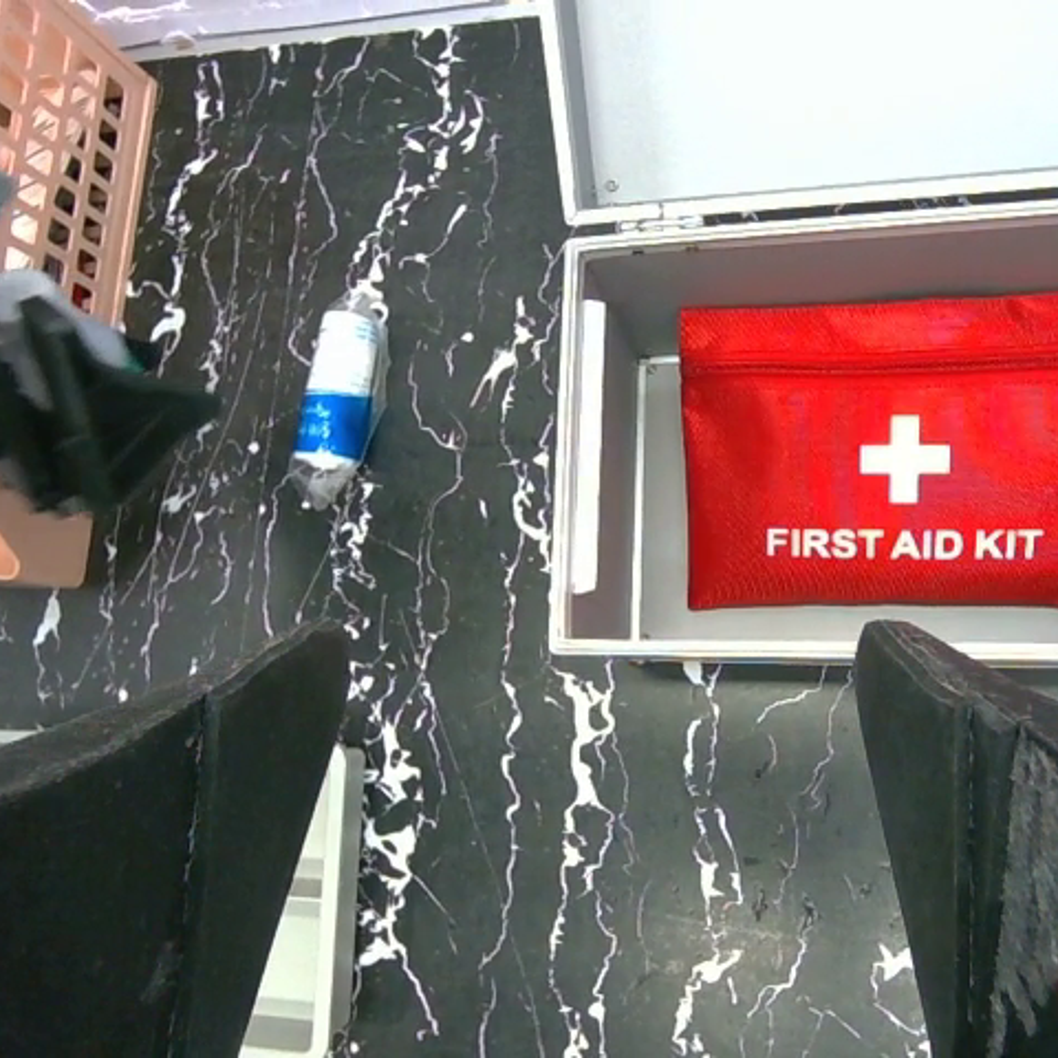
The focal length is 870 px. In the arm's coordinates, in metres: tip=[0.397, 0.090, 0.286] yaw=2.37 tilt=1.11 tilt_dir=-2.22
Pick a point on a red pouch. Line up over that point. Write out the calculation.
Red pouch: at (904, 448)
Where the gripper would land: (752, 690)
Gap right in the picture ≈ 0.073 m
Gap up in the picture ≈ 0.097 m
Picture right, in the arm's axes = (cos(yaw), sin(yaw)) = (cos(2.37), sin(2.37)) = (-0.717, 0.697)
Picture up, in the arm's axes = (-sin(yaw), cos(yaw)) = (-0.697, -0.717)
Move = gap right × picture right + gap up × picture up = 0.073 × (-0.717, 0.697) + 0.097 × (-0.697, -0.717) = (-0.120, -0.019) m
Goal = tip + move = (0.397, 0.090) + (-0.120, -0.019) = (0.277, 0.071) m
Distance to move = √((-0.120)² + (-0.019)²) = 0.121 m
Lined up to begin with (within 0.02 m)? 0.121 ≥ 0.02, so no
